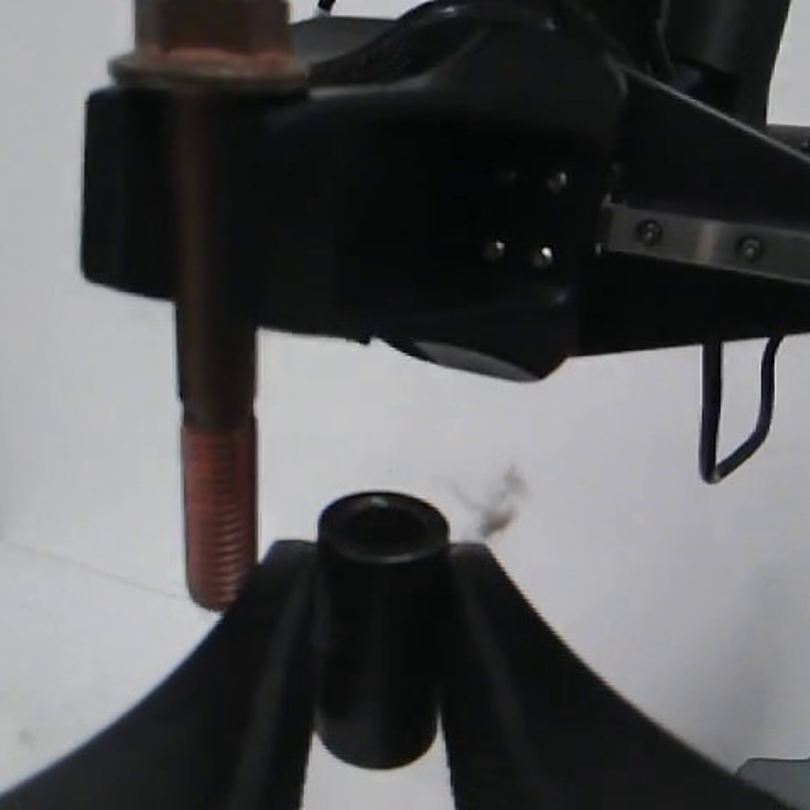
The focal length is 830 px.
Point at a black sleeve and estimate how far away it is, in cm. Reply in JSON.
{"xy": [382, 650], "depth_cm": 10.1}
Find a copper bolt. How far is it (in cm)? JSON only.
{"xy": [216, 372], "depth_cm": 9.2}
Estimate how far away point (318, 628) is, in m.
0.104
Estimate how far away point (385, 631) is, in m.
0.100
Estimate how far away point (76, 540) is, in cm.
82.4
